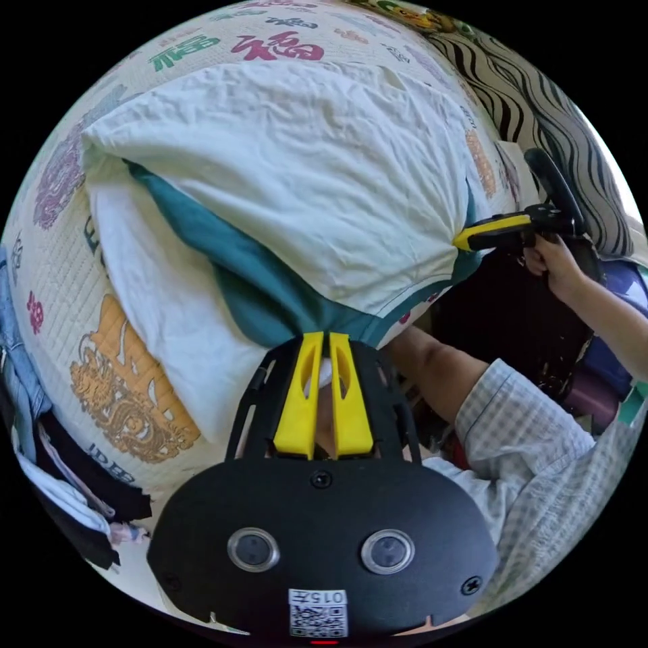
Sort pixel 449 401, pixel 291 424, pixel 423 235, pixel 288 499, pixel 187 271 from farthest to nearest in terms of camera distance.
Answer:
1. pixel 449 401
2. pixel 423 235
3. pixel 187 271
4. pixel 291 424
5. pixel 288 499

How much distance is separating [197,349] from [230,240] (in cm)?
8.2

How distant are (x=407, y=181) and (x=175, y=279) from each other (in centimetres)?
21.5

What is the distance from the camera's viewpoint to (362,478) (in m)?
0.045

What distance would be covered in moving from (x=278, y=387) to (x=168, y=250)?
11.9cm

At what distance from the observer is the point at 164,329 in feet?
0.350

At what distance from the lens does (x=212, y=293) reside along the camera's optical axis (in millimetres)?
119

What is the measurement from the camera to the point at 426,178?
149 mm

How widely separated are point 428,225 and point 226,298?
20.9 centimetres

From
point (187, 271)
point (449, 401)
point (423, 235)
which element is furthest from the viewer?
point (449, 401)

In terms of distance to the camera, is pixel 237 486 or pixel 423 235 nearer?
pixel 237 486

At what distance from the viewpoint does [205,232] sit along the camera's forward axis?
9.4 cm

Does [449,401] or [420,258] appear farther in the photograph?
[449,401]

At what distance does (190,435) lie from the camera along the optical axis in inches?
6.10

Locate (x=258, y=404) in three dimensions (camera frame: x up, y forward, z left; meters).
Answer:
(-0.031, 0.074, 0.029)

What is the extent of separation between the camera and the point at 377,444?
6.0 cm

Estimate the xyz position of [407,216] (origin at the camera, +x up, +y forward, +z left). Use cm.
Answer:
(11.2, 15.8, -7.8)

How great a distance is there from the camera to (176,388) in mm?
116

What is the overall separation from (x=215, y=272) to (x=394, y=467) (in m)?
0.145

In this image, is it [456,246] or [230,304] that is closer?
[230,304]

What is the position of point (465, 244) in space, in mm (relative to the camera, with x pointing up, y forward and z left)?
(105, 182, -169)

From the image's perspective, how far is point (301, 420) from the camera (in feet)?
0.228

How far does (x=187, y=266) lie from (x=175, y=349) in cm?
6.1
